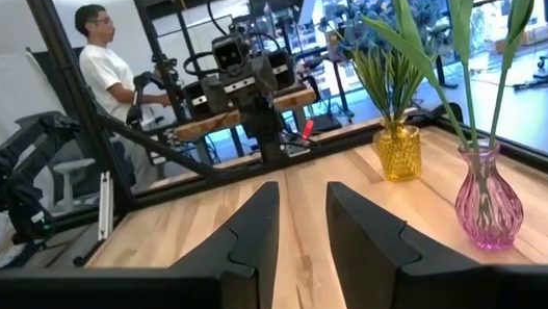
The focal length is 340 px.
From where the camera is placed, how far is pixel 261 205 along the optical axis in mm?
87

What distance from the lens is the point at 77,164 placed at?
271.3cm

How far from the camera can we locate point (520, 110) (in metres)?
2.760

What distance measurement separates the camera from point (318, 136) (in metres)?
0.881

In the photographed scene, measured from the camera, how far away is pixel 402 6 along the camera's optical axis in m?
0.324

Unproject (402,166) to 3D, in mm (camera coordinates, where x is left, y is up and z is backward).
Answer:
(-207, -20, -541)

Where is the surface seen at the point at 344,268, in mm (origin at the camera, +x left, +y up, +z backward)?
(-19, -31, -92)

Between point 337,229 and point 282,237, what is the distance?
407 mm

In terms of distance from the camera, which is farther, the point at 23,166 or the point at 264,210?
the point at 23,166

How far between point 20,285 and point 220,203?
0.658 meters

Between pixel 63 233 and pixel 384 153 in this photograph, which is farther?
pixel 63 233

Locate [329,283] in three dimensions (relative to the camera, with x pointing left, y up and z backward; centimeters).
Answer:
(-6.0, -14.0, -37.3)

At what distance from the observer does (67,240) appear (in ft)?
2.638

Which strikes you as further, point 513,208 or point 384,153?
point 384,153

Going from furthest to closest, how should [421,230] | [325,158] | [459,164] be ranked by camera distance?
[325,158] → [459,164] → [421,230]

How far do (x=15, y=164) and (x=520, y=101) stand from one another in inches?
141.57

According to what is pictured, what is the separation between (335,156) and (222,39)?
346 millimetres

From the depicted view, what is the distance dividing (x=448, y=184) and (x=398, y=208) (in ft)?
0.282

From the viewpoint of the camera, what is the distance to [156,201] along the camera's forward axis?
0.805 metres

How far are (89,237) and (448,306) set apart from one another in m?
0.790

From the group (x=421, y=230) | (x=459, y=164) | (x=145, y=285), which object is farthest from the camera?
(x=459, y=164)

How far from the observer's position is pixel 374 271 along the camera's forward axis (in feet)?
0.237

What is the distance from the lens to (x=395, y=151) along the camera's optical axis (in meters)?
0.539
